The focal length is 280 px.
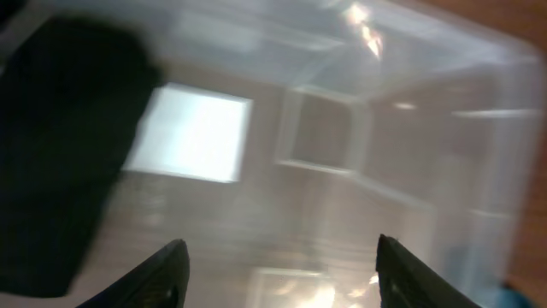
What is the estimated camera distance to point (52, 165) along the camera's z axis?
8.59 inches

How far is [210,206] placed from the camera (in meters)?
0.251

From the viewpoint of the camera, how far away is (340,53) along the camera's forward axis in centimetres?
27.5

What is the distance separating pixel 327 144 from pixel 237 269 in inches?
5.87

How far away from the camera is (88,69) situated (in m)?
0.221

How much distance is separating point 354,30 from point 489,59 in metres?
0.181

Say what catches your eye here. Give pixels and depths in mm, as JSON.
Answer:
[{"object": "black garment", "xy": [59, 146], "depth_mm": 218}, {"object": "label", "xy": [192, 133], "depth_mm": 242}]

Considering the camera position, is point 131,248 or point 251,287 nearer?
point 131,248

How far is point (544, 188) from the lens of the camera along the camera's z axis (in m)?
0.358

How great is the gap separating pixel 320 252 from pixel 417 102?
7.63 inches

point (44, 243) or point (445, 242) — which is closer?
point (44, 243)

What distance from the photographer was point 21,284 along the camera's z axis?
0.217 meters

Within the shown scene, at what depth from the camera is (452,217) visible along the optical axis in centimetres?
32.4

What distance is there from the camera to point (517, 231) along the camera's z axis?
350mm

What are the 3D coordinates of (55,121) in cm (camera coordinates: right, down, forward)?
(-17.0, -2.5, 21.7)

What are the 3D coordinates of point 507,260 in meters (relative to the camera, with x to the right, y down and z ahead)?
(0.300, 0.136, 0.349)

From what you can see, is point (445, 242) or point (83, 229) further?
point (445, 242)

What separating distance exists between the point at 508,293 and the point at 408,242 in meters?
0.138
